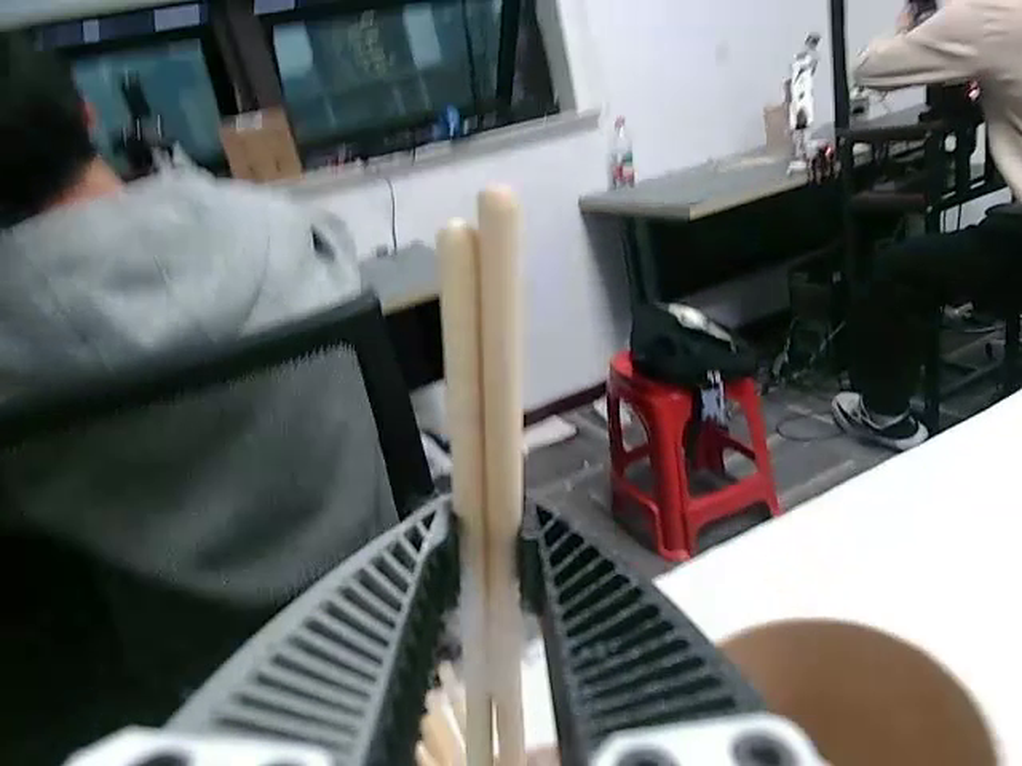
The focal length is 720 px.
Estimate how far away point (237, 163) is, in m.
1.968
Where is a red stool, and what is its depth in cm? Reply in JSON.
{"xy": [665, 407], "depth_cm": 158.8}
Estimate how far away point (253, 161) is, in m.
1.979
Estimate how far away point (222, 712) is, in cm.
8.2
